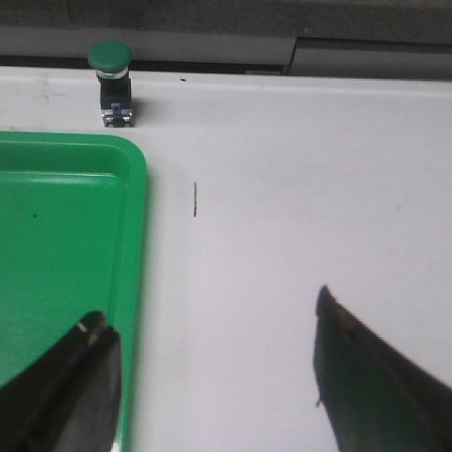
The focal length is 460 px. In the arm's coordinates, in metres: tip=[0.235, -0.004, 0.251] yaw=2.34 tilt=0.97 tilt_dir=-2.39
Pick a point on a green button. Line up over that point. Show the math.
Green button: pixel (111, 81)
Where the gripper would land: below the picture
Gap right in the picture: about -0.084 m
Gap up in the picture: about 0.294 m
Picture right, in the arm's axes = (cos(yaw), sin(yaw)) = (cos(2.34), sin(2.34)) = (-0.696, 0.718)
Picture up, in the arm's axes = (-sin(yaw), cos(yaw)) = (-0.718, -0.696)
Move = gap right * picture right + gap up * picture up = -0.084 * (-0.696, 0.718) + 0.294 * (-0.718, -0.696) = (-0.153, -0.265) m
New position = tip + move = (0.235, -0.004) + (-0.153, -0.265) = (0.082, -0.269) m
Length of the move = sqrt((-0.153)^2 + (-0.265)^2) = 0.306 m
Lined up already (within 0.02 m)? 0.306 >= 0.02, so no
